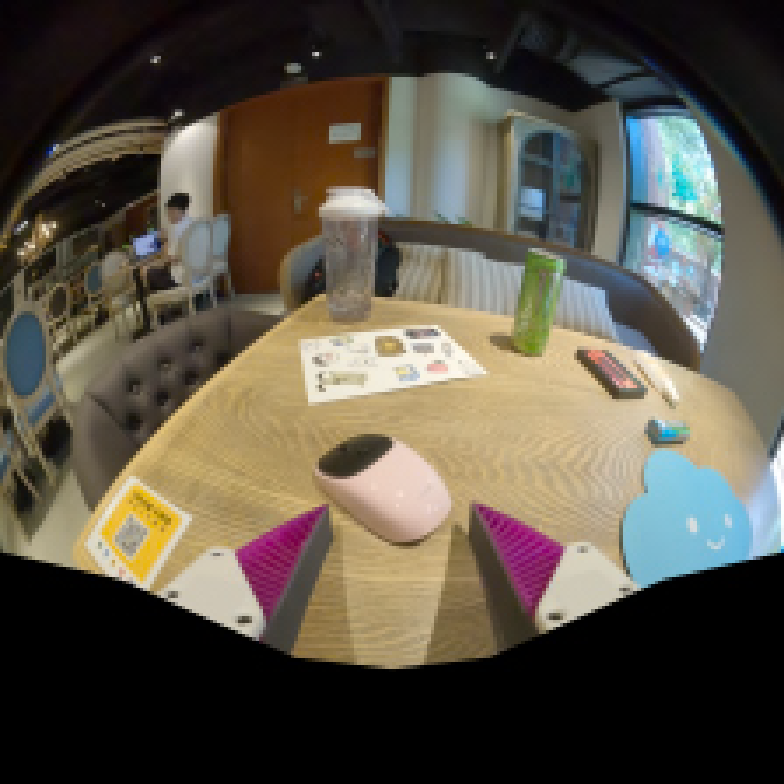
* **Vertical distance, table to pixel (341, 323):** 0 inches
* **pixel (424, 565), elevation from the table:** 0 inches
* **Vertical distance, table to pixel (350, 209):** 7 inches
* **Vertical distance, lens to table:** 8 inches
